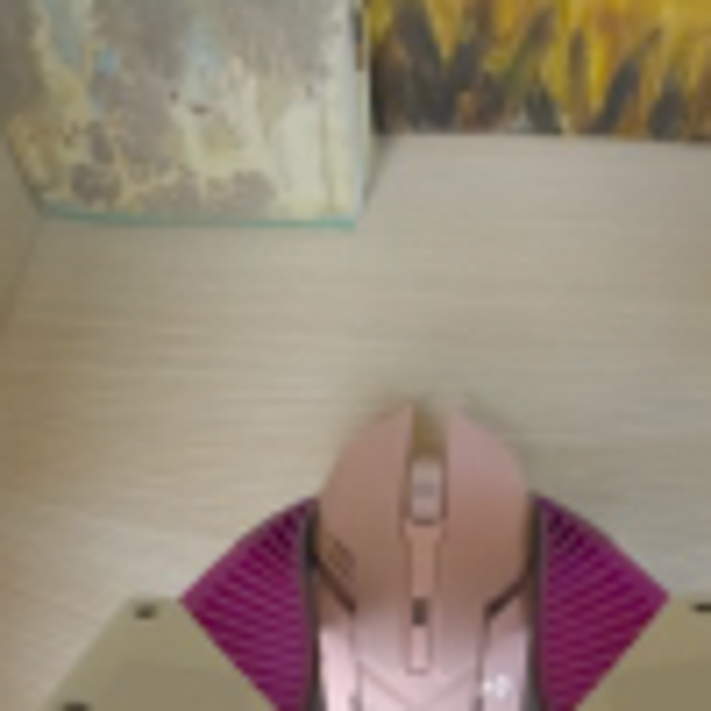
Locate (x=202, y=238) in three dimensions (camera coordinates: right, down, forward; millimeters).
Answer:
(-68, -50, 267)

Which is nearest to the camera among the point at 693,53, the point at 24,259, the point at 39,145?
the point at 693,53

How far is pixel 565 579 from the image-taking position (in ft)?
0.385

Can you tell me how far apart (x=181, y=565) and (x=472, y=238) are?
173 mm

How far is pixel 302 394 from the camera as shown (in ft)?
0.766

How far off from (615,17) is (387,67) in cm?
9.7

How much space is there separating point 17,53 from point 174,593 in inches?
8.59

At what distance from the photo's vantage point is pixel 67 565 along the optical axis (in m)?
0.216

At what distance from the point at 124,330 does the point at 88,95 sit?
0.324ft

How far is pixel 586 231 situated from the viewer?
24.5 centimetres

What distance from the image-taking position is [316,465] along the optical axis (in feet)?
0.727

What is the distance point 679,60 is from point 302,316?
0.624ft

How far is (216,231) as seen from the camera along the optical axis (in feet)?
0.880

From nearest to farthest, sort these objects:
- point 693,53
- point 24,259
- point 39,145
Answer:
point 693,53 < point 39,145 < point 24,259

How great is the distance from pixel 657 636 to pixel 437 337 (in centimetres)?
15.6

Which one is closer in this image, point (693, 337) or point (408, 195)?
point (693, 337)

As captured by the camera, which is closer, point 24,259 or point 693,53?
point 693,53

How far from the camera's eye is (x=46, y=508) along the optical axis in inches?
8.89

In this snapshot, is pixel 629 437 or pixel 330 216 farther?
pixel 330 216

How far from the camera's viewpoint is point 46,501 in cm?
22.7

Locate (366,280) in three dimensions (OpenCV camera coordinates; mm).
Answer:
(4, -30, 249)

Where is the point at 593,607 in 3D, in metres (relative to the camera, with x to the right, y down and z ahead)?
(0.044, 0.050, 0.106)

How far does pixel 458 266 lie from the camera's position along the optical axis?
0.808 feet
